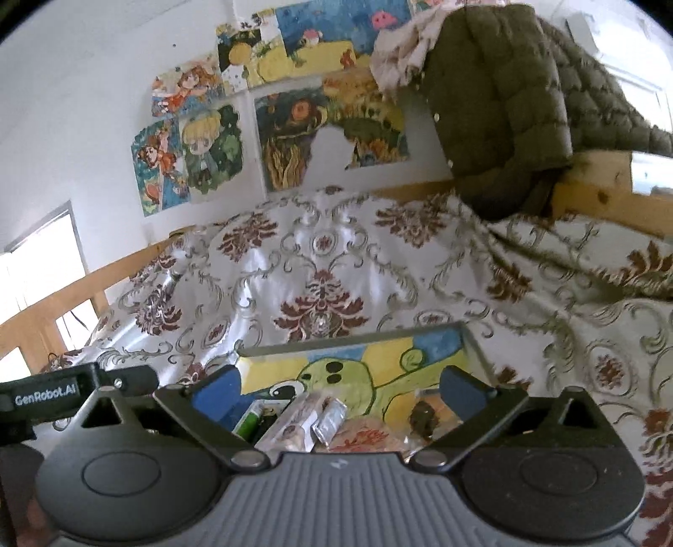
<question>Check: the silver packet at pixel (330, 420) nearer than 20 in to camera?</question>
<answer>Yes</answer>
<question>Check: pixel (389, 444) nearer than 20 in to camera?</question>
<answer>Yes</answer>
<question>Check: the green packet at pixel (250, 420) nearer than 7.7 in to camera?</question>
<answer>No</answer>
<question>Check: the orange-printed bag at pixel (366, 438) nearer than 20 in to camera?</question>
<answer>Yes</answer>
